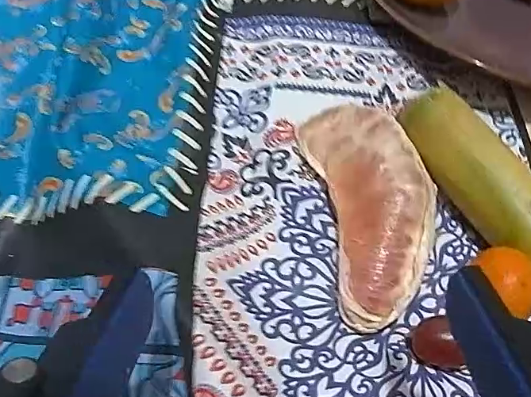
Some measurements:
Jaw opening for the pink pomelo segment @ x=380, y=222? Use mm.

About 44 millimetres

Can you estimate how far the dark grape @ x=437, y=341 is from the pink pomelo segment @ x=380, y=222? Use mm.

About 53 millimetres

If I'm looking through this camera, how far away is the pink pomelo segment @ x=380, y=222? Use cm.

About 19.1 centimetres

